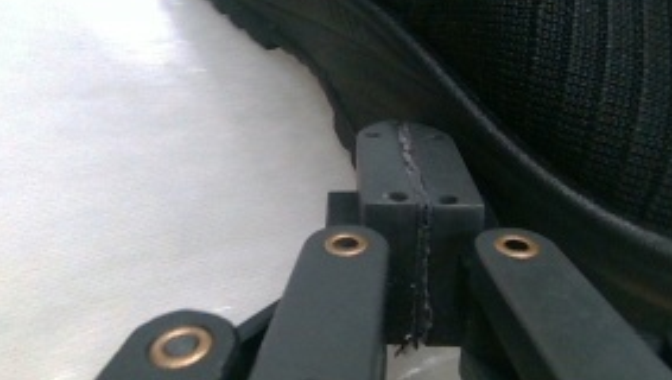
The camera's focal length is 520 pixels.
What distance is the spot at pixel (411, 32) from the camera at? 14.8 cm
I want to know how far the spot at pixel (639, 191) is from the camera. 9.4 cm
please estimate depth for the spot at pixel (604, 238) 9.2 cm
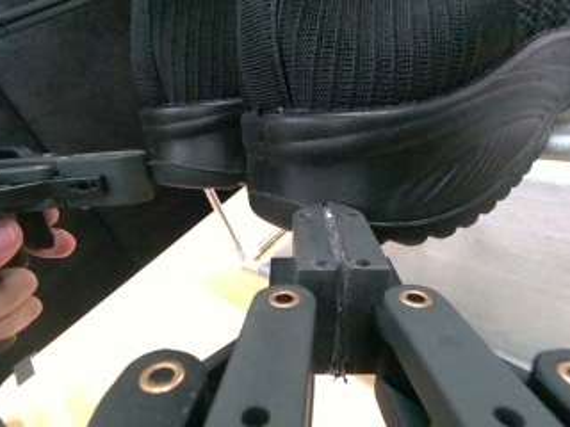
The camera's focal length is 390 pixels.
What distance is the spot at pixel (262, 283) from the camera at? 44.8 cm
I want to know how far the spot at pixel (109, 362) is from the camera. 44.1 cm
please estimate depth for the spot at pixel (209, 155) 18.2 cm
